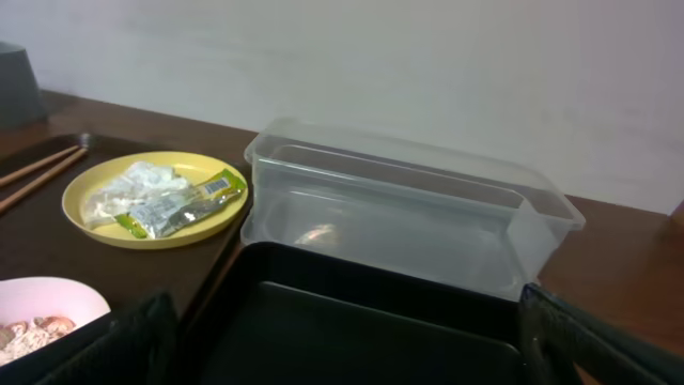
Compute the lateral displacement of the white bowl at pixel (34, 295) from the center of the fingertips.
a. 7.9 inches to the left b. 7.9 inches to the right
a

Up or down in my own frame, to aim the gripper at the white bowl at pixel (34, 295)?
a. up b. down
b

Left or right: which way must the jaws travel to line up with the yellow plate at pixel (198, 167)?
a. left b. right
a

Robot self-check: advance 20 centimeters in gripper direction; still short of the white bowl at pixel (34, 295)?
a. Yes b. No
b

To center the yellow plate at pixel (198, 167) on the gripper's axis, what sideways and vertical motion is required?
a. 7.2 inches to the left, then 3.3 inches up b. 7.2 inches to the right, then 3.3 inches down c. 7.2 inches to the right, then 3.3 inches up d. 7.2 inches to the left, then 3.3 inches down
d

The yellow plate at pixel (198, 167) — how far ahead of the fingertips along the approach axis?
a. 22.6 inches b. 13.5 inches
b

